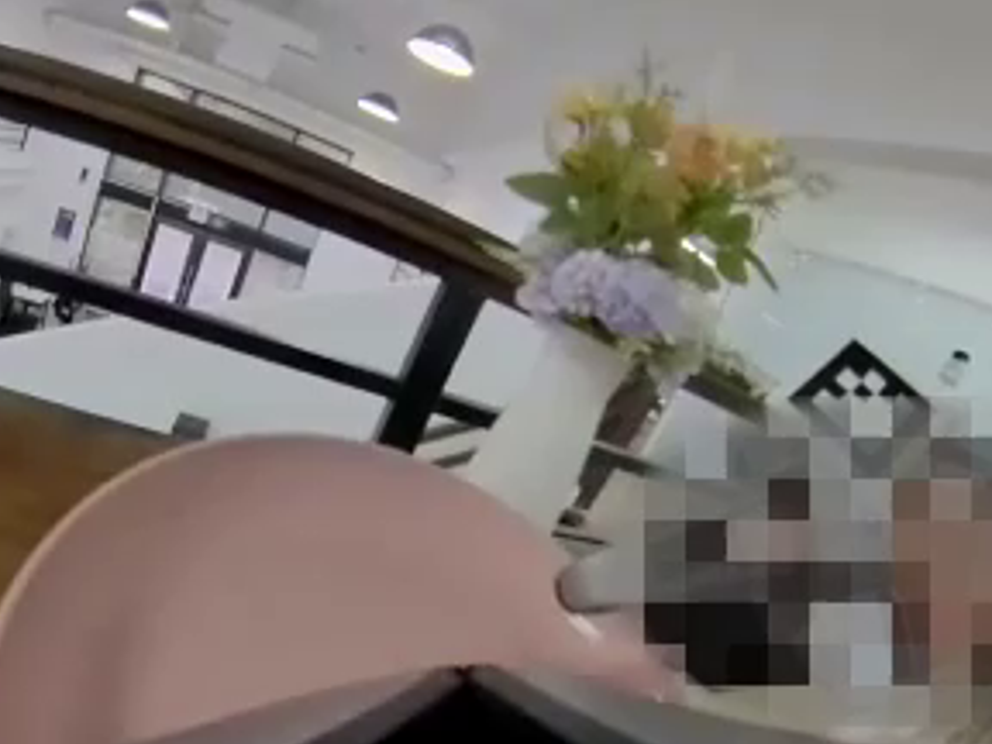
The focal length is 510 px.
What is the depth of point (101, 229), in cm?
603.6
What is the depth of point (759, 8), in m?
2.151
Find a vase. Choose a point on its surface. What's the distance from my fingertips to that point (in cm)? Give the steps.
Where the fingertips would meet: pixel (485, 650), depth ≈ 11.0 cm
Vase: pixel (528, 459), depth ≈ 40.4 cm
Ahead = object depth − fingertip depth = 40.4 − 11.0 = 29.4 cm
Right of the fingertips ≈ 5.4 cm
Down from the fingertips ≈ -1.6 cm
Straight-line distance = √(ahead² + right² + down²) = √(29.4² + 5.4² + (-1.6)²) = 29.9 cm
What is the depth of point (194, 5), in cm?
452.4
